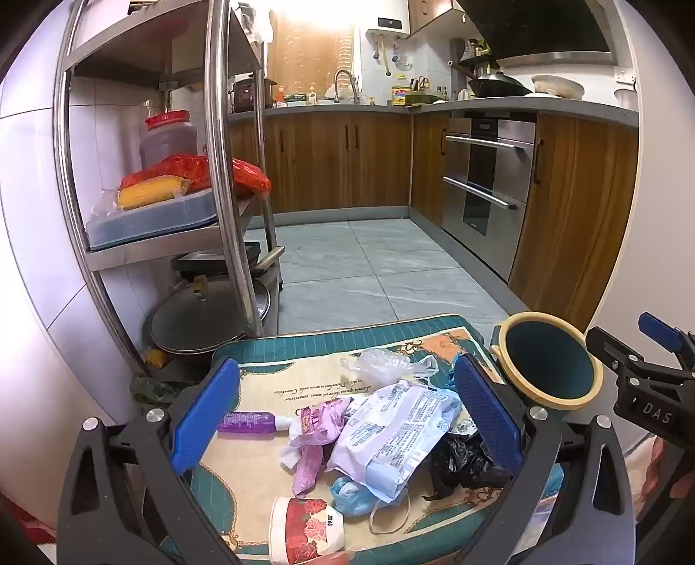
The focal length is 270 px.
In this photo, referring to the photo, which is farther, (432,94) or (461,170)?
(432,94)

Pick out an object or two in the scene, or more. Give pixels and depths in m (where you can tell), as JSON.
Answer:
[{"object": "oven", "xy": [486, 183], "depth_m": 0.918}, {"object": "pink wrapper", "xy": [316, 426], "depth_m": 0.284}, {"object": "white printed wrapper", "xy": [391, 430], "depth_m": 0.271}, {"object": "floral paper cup", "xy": [304, 528]}, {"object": "purple bottle", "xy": [252, 423], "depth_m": 0.318}, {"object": "steel shelf rack", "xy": [217, 174], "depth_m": 0.337}]

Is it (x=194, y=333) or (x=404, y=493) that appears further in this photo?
(x=194, y=333)

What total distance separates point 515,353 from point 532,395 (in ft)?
0.739

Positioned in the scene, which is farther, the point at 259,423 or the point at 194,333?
the point at 194,333

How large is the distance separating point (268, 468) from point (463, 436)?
0.249m

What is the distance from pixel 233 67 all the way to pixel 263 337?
0.789 m

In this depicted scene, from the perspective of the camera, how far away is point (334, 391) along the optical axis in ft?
1.316

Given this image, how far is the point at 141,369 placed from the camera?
0.500 metres

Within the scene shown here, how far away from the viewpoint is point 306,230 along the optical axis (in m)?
1.652

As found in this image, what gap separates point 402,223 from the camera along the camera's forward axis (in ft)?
5.773

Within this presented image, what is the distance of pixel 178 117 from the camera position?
0.539 meters

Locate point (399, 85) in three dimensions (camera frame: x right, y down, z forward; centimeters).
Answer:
(44.9, -163.5, 171.2)

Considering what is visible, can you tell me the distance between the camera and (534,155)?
62.3cm

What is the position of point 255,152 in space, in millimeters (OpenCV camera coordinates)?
(-551, -820, 1450)

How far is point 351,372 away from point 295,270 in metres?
0.856

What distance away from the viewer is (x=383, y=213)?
1.790 metres

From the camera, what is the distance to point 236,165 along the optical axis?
492 millimetres
